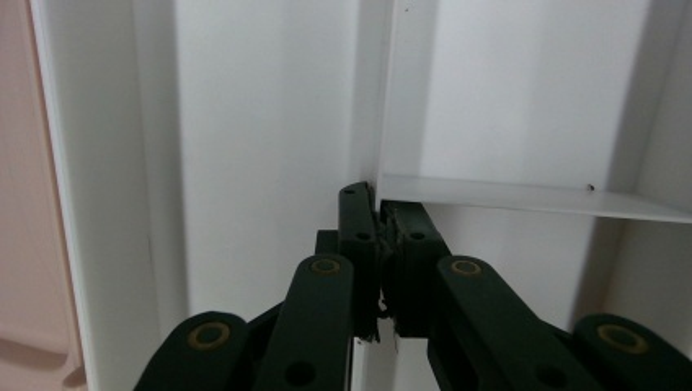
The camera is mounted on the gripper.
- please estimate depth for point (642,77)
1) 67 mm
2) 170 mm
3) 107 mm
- 2
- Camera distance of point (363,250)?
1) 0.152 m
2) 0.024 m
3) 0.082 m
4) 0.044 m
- 3
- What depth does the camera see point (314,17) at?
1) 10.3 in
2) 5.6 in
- 2
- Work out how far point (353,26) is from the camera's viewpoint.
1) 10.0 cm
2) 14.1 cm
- 2
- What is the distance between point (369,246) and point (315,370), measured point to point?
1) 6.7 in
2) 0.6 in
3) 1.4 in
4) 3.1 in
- 3
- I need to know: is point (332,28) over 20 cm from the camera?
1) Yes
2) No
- 2
